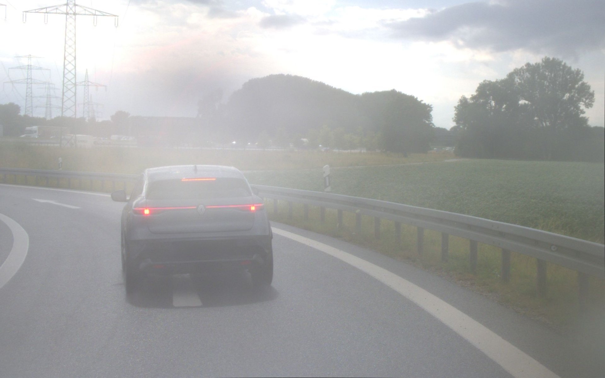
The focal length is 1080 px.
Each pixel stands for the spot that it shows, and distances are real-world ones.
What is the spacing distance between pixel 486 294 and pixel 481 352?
12.5ft

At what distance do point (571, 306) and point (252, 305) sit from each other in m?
3.39

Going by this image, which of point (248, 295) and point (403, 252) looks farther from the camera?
point (403, 252)

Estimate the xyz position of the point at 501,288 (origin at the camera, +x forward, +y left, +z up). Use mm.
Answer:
(12590, -2348, -1197)

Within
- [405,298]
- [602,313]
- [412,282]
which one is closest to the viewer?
[602,313]

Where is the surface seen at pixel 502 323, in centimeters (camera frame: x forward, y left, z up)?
(1051, -197, -133)

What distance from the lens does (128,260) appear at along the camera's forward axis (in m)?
11.7

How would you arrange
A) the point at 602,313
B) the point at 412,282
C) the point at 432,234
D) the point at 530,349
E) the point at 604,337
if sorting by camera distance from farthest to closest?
the point at 432,234 → the point at 412,282 → the point at 602,313 → the point at 604,337 → the point at 530,349

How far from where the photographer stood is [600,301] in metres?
11.4

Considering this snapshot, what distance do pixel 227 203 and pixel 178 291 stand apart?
1.09m

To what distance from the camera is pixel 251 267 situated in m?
11.9

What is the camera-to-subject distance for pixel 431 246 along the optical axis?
16938mm

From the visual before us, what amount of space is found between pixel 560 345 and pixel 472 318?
159 centimetres

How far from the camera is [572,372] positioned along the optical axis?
7471 mm

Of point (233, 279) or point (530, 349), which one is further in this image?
point (233, 279)

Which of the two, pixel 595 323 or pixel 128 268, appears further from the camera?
pixel 128 268

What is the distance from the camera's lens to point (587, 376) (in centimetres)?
762

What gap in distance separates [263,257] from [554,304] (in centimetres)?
318

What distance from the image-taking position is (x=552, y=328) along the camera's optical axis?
989cm

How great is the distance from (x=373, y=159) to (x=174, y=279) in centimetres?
1134

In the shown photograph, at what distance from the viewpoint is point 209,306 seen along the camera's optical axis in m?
11.8

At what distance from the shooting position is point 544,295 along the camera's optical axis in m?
11.5

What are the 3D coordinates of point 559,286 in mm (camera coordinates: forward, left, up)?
(12677, -3036, -1178)
